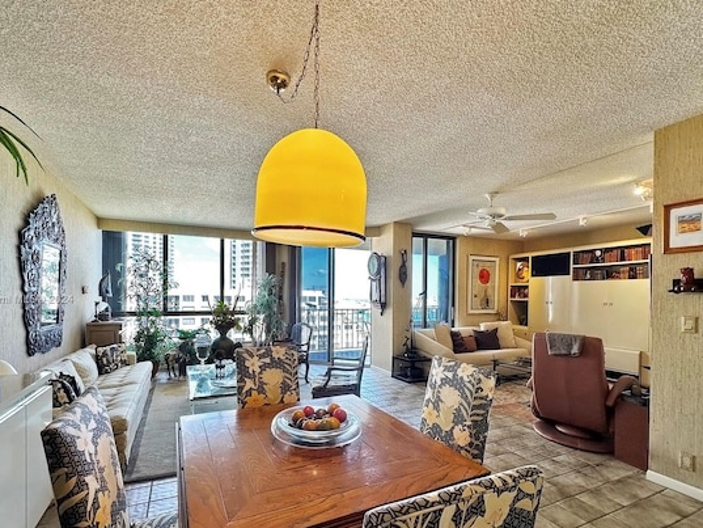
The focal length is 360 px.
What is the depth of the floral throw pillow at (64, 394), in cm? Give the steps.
Edge pixels: (61, 377), (61, 407)
Actual size ≈ 20.9 cm
Size in pixels = 407 - 377 = 30 px
Depth = focal length · actual size / size in pixels = 360 · 20.9 / 30 = 250.8 cm
